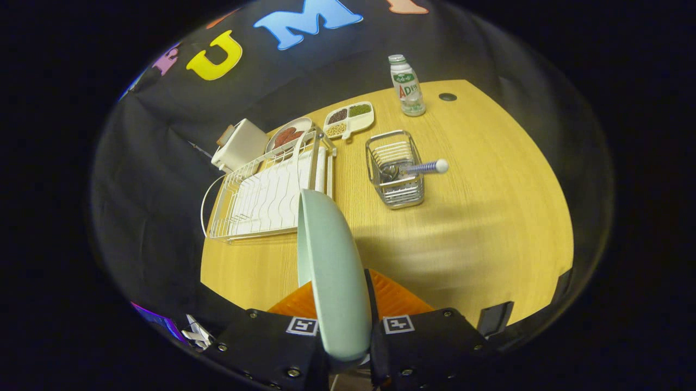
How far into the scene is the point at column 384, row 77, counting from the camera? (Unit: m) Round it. 0.53m
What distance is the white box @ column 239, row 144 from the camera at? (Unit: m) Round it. 0.48m
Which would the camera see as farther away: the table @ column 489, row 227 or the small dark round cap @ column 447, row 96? the small dark round cap
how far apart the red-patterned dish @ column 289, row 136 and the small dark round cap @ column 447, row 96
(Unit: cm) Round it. 54cm
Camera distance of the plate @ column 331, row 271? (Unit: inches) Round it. 3in
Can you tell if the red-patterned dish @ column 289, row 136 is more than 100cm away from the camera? no
